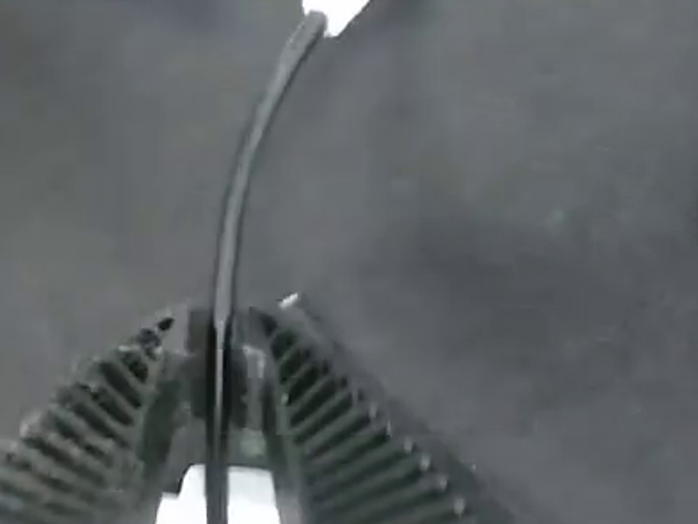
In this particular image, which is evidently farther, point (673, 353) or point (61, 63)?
point (673, 353)

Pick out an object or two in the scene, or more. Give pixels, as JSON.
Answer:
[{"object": "thin black cable", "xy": [243, 189]}]

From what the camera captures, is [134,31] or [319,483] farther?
[134,31]

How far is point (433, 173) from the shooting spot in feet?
0.59

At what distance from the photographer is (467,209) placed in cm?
18.5

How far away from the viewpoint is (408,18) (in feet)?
0.54

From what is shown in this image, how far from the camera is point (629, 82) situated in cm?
17.6

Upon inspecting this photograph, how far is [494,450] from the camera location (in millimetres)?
215

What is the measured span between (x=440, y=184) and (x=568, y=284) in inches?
1.59

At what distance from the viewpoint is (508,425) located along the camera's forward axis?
21.2 centimetres

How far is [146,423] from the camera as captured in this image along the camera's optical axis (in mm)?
105

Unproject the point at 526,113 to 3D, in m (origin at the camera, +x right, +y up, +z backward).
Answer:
(0.038, 0.032, -0.177)

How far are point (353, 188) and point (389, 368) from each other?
0.159ft

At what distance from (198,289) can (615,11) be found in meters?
0.11

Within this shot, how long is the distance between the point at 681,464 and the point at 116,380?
0.17m

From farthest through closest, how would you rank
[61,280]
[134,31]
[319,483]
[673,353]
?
[673,353], [61,280], [134,31], [319,483]

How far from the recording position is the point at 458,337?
200mm

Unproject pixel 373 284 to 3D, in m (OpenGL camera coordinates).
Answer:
(0.006, -0.005, -0.192)
